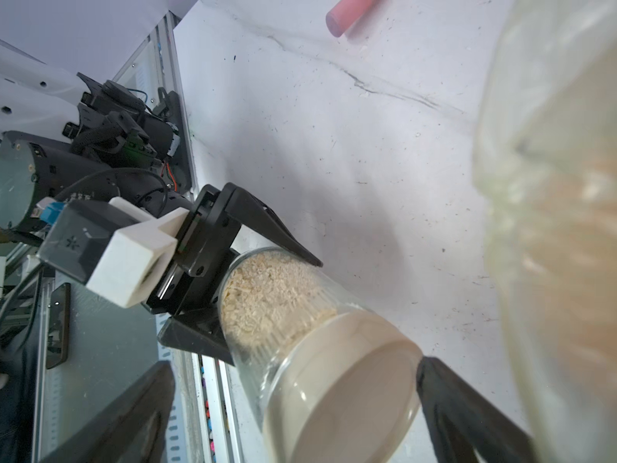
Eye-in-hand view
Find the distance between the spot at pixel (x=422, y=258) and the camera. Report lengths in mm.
238 millimetres
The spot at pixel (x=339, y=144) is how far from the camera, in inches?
11.6 inches
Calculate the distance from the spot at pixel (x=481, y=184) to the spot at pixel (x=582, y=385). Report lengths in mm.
141 millimetres
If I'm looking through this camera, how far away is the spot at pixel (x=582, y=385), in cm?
18.1 centimetres
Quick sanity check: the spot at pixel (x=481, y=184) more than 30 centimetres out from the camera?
No
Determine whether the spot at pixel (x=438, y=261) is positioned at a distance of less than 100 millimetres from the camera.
No
